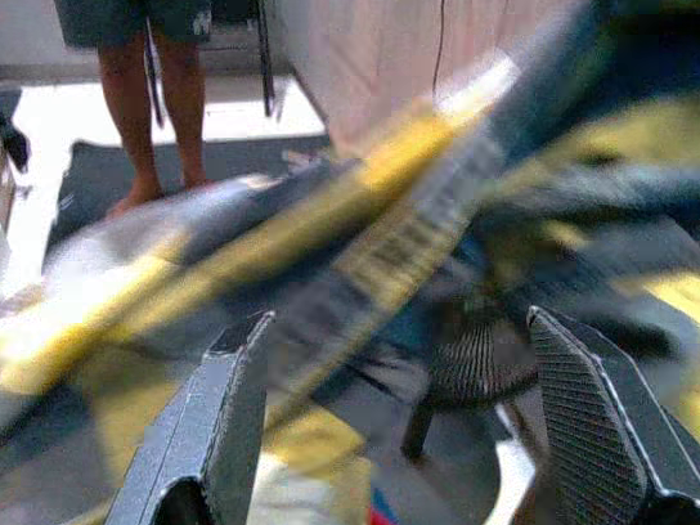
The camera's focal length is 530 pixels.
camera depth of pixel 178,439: 0.07 metres.
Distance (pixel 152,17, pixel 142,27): 0.03 metres.
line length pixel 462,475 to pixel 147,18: 1.06 metres.
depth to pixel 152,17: 1.03 metres.
